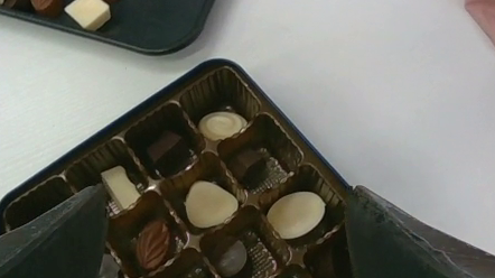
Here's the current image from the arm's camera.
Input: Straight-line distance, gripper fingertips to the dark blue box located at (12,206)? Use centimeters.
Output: roughly 19.4 cm
